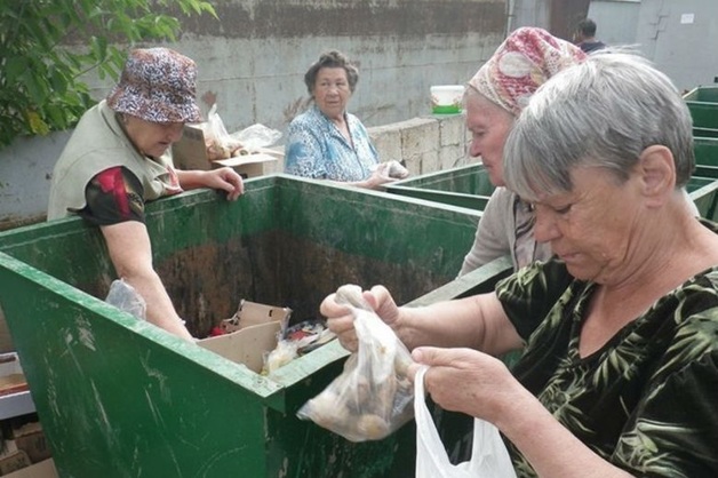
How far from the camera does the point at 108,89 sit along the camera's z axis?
441cm

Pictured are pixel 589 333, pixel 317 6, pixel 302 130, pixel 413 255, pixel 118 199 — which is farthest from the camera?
pixel 317 6

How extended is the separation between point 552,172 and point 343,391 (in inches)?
23.1

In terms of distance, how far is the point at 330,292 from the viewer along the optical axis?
285cm

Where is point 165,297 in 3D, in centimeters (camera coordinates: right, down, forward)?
(-65, 20, 196)

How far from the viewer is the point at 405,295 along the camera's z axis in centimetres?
257

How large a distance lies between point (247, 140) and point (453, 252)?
1.86 metres

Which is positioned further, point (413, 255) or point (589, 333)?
point (413, 255)

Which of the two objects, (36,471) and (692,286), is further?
(36,471)

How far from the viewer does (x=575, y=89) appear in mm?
1021

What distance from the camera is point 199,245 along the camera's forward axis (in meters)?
2.66

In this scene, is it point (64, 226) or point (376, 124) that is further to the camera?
point (376, 124)

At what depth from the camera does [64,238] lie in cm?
214

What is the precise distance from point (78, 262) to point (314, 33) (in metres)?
4.74

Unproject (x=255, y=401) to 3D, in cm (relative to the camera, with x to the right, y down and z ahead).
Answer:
(-20, 32, 115)

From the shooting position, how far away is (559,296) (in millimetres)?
1394

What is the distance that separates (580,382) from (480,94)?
89cm

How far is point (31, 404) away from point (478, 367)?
6.85 feet

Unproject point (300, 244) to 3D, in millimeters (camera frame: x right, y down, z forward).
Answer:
(-289, 25, 2863)

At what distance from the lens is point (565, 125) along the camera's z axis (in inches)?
38.9

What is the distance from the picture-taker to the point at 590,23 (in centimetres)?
784

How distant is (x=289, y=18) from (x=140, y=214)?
14.6 ft

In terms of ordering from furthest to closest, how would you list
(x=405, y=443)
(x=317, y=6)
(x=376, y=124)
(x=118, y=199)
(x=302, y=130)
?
1. (x=376, y=124)
2. (x=317, y=6)
3. (x=302, y=130)
4. (x=118, y=199)
5. (x=405, y=443)
